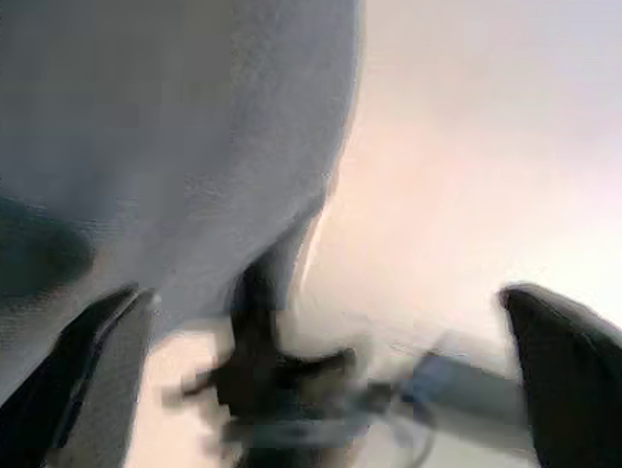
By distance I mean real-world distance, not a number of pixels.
Judging from the image, how far is the spot at pixel (136, 362) from the spot at pixel (260, 57)? No need to be exact. It comes to 87 mm.
Measure how much further back the spot at pixel (260, 57) is relative to the spot at pixel (133, 375). No need to be exact. Roughly 55 mm.
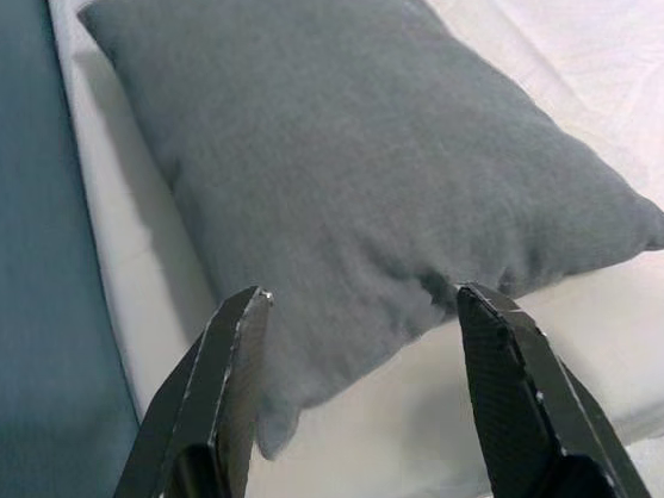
Judging from the image, how far is the spot at pixel (47, 281) from the grey pillow near (349, 166)? No need to be exact. It comes to 181 mm.
